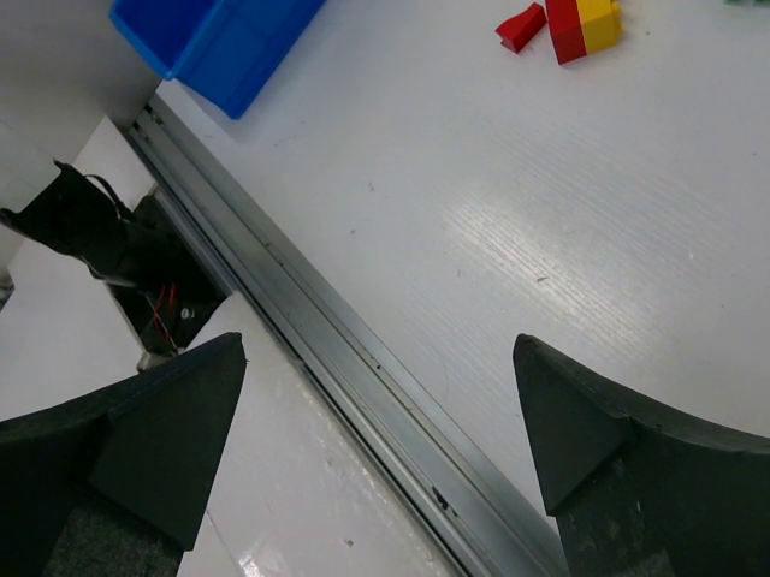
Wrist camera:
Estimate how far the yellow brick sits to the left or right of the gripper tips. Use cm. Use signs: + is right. +14.4
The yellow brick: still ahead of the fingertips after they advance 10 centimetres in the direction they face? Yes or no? yes
